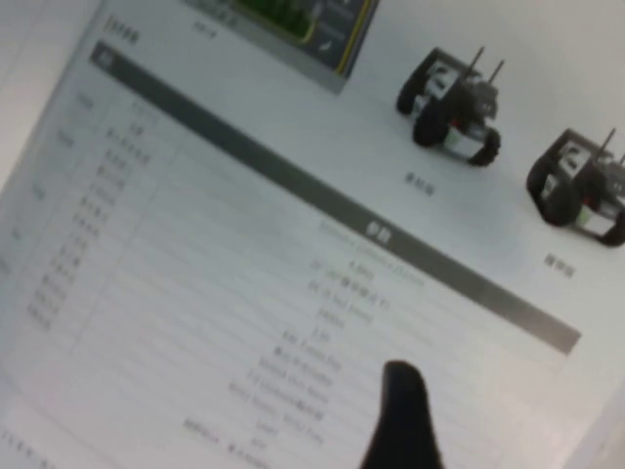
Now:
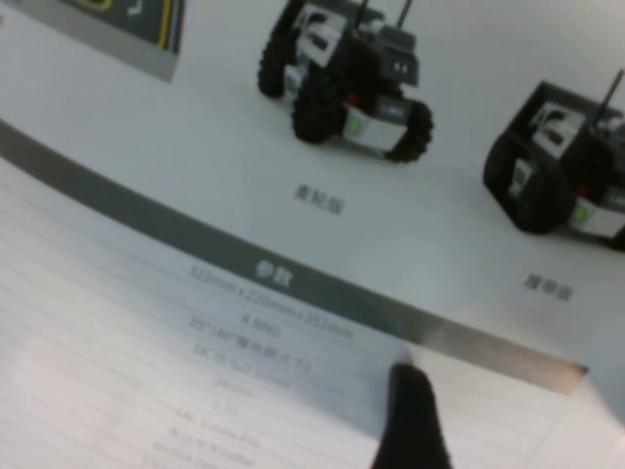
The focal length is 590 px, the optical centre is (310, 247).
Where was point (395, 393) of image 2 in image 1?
on the gripper
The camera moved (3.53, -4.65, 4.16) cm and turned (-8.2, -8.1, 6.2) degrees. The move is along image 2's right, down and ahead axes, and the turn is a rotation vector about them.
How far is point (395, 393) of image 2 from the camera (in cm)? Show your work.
Same point in image 1: it moves with the camera, so can't triangulate
Depth: about 10.2 cm
